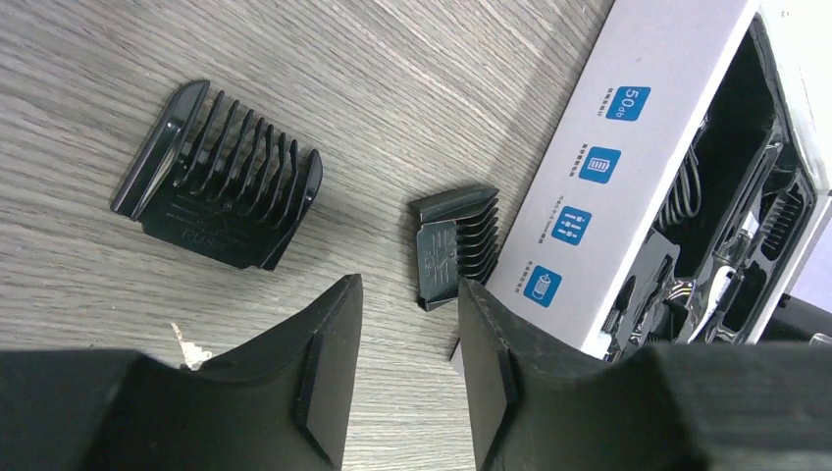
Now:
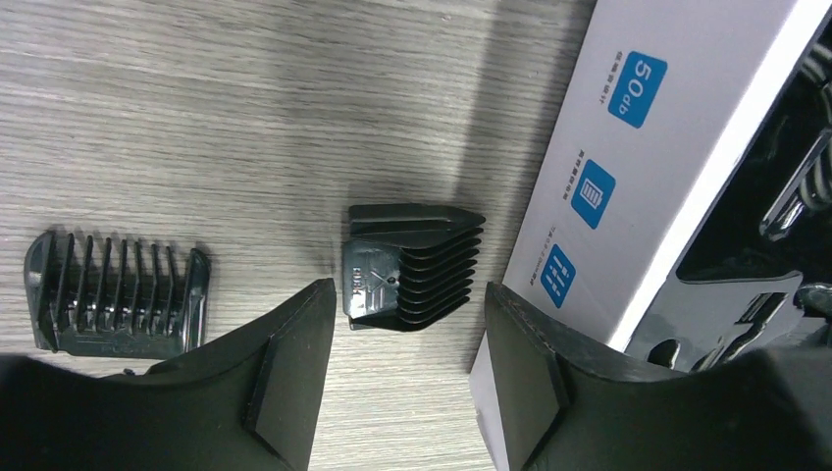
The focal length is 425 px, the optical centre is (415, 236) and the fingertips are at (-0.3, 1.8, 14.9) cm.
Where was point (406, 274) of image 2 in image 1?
[463, 242]
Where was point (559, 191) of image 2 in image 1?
[565, 172]
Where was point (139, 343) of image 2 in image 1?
[227, 235]
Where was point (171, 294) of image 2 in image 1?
[285, 186]
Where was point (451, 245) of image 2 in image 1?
[487, 214]
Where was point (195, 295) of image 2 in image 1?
[306, 197]
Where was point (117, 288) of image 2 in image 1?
[244, 162]
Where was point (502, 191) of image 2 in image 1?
[516, 178]
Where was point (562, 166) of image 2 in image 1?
[566, 156]
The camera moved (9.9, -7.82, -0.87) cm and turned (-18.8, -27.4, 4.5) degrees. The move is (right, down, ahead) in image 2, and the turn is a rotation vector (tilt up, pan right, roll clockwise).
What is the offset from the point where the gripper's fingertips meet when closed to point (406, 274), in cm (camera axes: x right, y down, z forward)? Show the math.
Match in image 1: (463, 242)
Lens distortion: small
Without the rotation = (463, 242) rotated by (18.8, 27.4, -4.5) degrees = (707, 67)
Shift in x = 707 - 406 = 301 px
Pixels from centre = 707 - 415 = 292 px
Depth = (focal length · move right - pixels from centre · move ahead) / shift = (425 · 9.9 - 292 · (-0.87)) / 301 = (4207.5 - (-254.04)) / 301 = 4461.54 / 301 = 14.8 cm
Right of the camera = (x - centre x) · depth / focal length = (406 - 415) · 14.8 / 425 = -0.3 cm
Down from the camera = (y - centre y) · depth / focal length = (274 - 236) · 14.8 / 425 = 1.3 cm
Offset = (right, down, depth) - fingertips = (-0.3, 1.3, 14.8) - (-0.3, 1.8, 14.9) = (0.0, -0.5, -0.1) cm
If I closed now, would that point be between the fingertips? yes
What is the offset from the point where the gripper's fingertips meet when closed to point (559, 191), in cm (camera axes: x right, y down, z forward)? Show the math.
Match in image 1: (565, 172)
Lens distortion: small
Without the rotation = (565, 172) rotated by (18.8, 27.4, -4.5) degrees = (908, -81)
Shift in x = 908 - 559 = 349 px
Pixels from centre = 908 - 415 = 493 px
Depth = (focal length · move right - pixels from centre · move ahead) / shift = (425 · 9.9 - 493 · (-0.87)) / 349 = (4207.5 - (-428.91)) / 349 = 4636.41 / 349 = 13.3 cm
Right of the camera = (x - centre x) · depth / focal length = (559 - 415) · 13.3 / 425 = 4.5 cm
Down from the camera = (y - centre y) · depth / focal length = (191 - 236) · 13.3 / 425 = -1.4 cm
Offset = (right, down, depth) - fingertips = (4.5, -1.4, 13.3) - (-0.3, 1.8, 14.9) = (4.8, -3.2, -1.6) cm
If I closed now, would that point be between the fingertips? no
